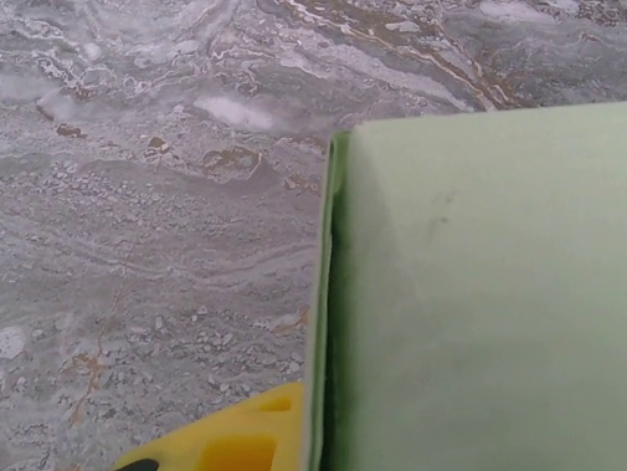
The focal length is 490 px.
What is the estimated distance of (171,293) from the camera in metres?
0.159

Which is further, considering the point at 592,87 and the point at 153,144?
the point at 592,87

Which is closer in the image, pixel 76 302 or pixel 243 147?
pixel 76 302

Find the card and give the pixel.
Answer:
[510,303]

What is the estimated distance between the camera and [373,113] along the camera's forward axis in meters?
0.204

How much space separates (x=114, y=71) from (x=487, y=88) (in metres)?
0.163

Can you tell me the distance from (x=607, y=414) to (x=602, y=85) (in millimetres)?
213

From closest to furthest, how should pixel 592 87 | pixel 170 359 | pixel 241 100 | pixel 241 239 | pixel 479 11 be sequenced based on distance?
pixel 170 359 < pixel 241 239 < pixel 241 100 < pixel 592 87 < pixel 479 11

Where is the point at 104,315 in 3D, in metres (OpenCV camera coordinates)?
(-0.066, 0.025, 0.154)

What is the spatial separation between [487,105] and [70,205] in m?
0.174

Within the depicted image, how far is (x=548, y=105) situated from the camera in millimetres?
216

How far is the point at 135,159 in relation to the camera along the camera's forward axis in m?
0.184

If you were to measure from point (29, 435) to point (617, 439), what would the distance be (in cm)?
14.3

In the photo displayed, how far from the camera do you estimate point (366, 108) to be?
20.5 cm

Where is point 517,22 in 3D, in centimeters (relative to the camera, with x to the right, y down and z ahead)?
(10.3, -10.7, 24.2)

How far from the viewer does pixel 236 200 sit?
0.178 metres

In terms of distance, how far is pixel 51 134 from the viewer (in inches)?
7.32

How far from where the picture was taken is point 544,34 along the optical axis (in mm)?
240
